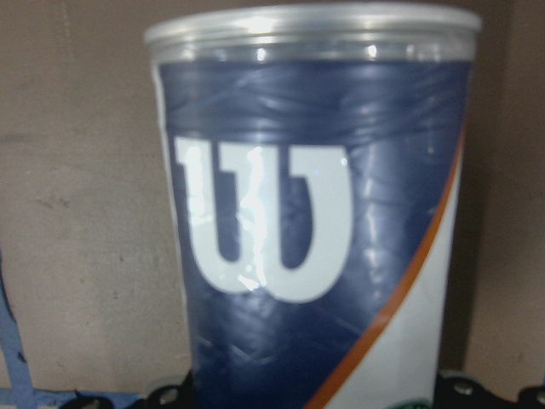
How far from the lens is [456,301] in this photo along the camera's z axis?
0.160m

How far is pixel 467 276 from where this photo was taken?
0.514 feet

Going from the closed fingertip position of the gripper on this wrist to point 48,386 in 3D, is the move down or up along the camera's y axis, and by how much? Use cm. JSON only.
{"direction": "down", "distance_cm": 2.4}

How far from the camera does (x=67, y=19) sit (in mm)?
132

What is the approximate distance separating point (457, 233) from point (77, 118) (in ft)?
0.487

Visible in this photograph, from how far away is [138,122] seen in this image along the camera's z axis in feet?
0.465

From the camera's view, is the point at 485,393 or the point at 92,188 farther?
the point at 92,188

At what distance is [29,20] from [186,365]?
0.146 metres

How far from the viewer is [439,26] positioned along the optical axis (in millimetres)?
90

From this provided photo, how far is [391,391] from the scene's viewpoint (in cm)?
10.7

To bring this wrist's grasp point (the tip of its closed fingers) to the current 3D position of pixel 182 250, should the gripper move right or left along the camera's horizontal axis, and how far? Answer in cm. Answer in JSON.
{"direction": "left", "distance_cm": 4.4}

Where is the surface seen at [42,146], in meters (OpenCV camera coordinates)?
(-0.087, -0.021, 0.145)

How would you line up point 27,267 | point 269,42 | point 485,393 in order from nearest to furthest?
point 269,42, point 485,393, point 27,267

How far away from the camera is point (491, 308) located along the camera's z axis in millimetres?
161

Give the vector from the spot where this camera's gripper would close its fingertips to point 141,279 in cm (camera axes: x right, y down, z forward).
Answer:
(-6.6, -2.8, 0.1)

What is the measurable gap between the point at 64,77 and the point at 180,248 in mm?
73

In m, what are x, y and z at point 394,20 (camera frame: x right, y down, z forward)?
(0.025, -0.039, 0.083)

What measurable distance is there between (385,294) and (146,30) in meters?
0.113

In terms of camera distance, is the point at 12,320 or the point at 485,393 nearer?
the point at 485,393

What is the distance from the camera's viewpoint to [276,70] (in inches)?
3.31

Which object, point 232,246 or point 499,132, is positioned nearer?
point 232,246

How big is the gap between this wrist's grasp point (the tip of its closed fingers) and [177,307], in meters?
0.055

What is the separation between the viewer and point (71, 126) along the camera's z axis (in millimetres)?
143

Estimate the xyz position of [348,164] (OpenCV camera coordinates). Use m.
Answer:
(0.020, -0.011, 0.113)

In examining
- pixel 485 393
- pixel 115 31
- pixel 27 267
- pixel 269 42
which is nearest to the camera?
pixel 269 42

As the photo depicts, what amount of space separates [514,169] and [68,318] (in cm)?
18.8

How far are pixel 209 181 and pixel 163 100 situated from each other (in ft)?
0.119
